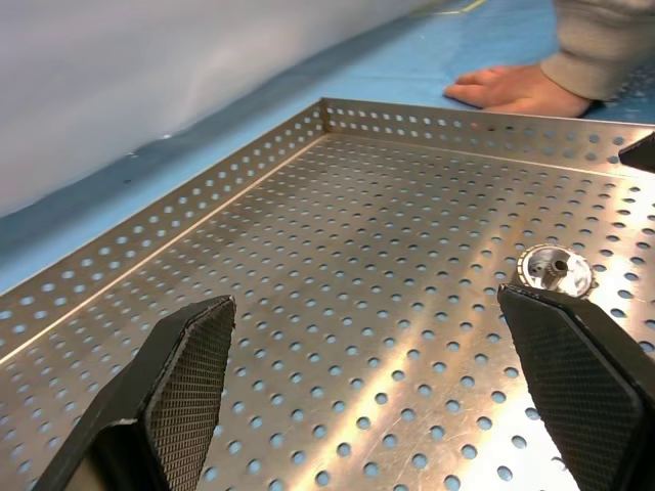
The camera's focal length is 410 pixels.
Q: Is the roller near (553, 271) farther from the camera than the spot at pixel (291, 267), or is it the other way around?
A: The spot at pixel (291, 267)
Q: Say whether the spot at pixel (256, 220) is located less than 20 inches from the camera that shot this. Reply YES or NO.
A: YES
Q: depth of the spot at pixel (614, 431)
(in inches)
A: 2.5 inches
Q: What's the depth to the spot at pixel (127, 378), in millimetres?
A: 65 millimetres
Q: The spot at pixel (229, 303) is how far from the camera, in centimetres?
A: 10.0 centimetres
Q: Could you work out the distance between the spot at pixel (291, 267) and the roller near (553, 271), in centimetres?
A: 17.3 centimetres
